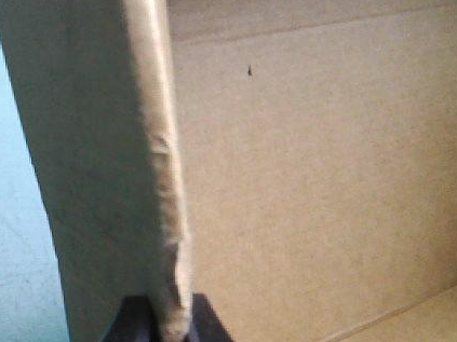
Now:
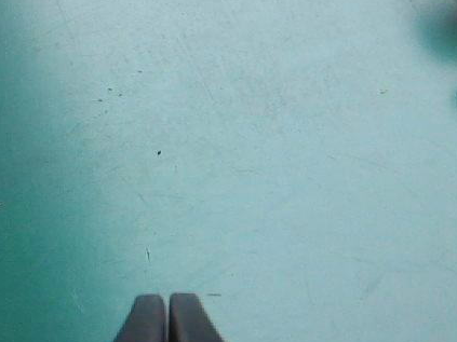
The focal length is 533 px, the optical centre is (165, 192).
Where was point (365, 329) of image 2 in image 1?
out of view
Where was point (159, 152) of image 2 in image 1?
out of view
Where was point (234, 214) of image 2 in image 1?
out of view
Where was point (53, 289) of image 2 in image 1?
out of view
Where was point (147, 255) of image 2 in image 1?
out of view
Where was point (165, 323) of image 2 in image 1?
on the gripper
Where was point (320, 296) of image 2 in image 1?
out of view
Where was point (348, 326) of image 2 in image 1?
out of view
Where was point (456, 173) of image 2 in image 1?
out of view
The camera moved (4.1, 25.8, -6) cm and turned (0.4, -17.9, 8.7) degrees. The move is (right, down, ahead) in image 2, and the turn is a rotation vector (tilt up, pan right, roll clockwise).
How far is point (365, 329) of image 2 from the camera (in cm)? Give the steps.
In image 1: out of view, so can't triangulate
Depth ≈ 32.7 cm
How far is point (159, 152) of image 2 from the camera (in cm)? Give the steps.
In image 1: out of view, so can't triangulate
Depth ≈ 39.7 cm
